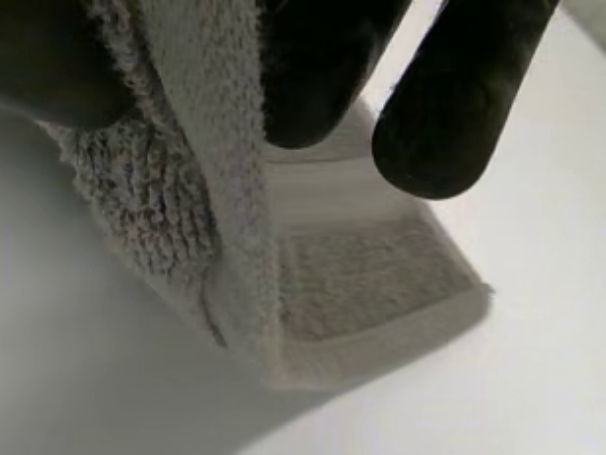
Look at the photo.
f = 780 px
Operator: Quick one: depth of the surface at <542, 71>?
Options: 61.8 cm | 40.5 cm
Robot: 61.8 cm
Operator: Checking: how far is the surface at <445, 355> from my camera right now?
Options: 225.4 cm | 68.0 cm | 123.8 cm | 37.3 cm
Robot: 37.3 cm
Operator: The surface at <48, 237> or the surface at <443, 264>, farther from camera?
Options: the surface at <48, 237> | the surface at <443, 264>
Robot: the surface at <443, 264>
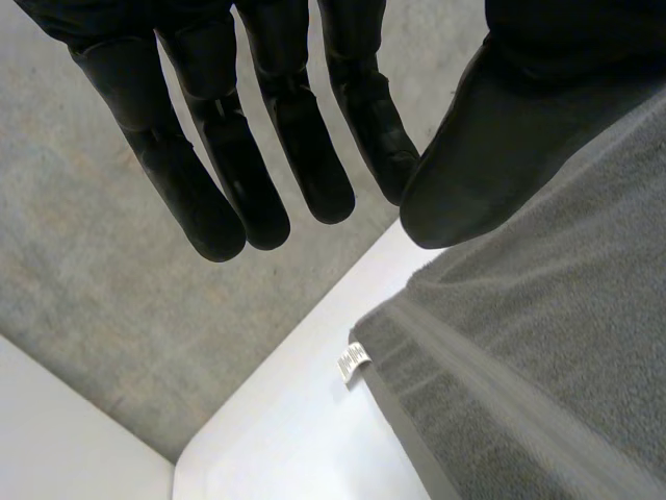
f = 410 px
Operator: Quick one: depth of the surface at <43, 357>?
Options: 32.8 cm | 122.4 cm | 16.9 cm | 63.3 cm
Robot: 63.3 cm
Operator: Checking: how far is the surface at <325, 260> from my camera right now?
Options: 46.2 cm | 77.1 cm
Robot: 77.1 cm
Operator: The surface at <74, 266> or the surface at <23, 418>, farther from camera?
Options: the surface at <74, 266> | the surface at <23, 418>
Robot: the surface at <74, 266>
